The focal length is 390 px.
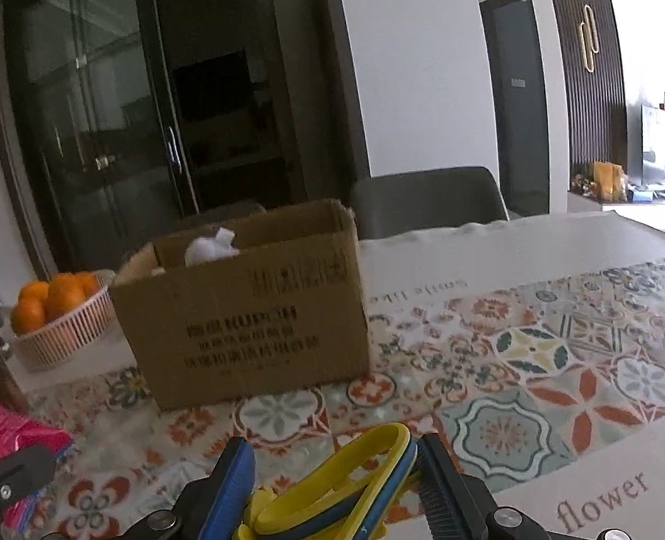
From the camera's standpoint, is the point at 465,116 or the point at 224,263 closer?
the point at 224,263

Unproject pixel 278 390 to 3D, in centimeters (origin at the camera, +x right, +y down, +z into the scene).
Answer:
(-5.4, 12.0, 37.3)

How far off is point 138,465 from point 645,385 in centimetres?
51.2

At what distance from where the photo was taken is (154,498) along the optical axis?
0.863 feet

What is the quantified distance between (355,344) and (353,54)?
1380 millimetres

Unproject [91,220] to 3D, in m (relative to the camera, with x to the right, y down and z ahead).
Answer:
(-1.100, -0.279, 1.541)

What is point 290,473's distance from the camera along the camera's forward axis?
0.912 ft

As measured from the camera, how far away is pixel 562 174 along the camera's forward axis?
2.557m

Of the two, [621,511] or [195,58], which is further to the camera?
[195,58]

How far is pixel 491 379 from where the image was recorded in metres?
0.344

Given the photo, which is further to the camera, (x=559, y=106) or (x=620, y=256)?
(x=559, y=106)

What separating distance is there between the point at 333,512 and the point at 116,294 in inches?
12.27

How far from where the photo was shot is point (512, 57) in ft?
8.952

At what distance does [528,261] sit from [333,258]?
0.419 metres

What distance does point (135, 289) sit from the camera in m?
0.315

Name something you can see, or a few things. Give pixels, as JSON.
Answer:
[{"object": "pink packet", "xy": [7, 433]}]

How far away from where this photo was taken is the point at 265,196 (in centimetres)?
176.7

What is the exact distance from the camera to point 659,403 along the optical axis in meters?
0.258
